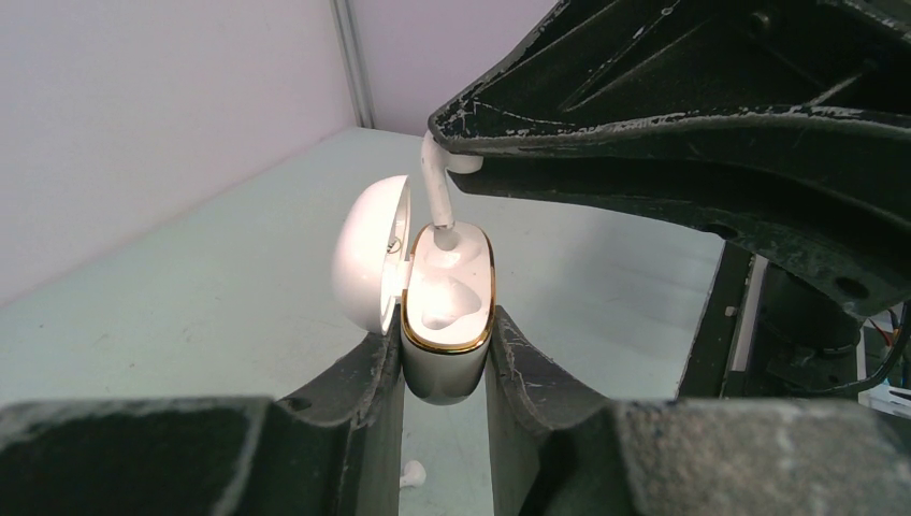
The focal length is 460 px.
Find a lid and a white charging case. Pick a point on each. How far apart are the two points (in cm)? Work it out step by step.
Lid: at (371, 244), depth ≈ 10.3 cm
White charging case: at (440, 282), depth ≈ 12.0 cm
Gap in the image plane ≈ 1.8 cm
Depth gap = 12.0 − 10.3 = 1.7 cm
Straight-line distance = √(gap in the image plane² + depth gap²) = √(1.8² + 1.7²) = 2.5 cm
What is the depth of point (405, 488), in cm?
32.5
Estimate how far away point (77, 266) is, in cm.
60.1
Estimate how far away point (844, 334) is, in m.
0.354
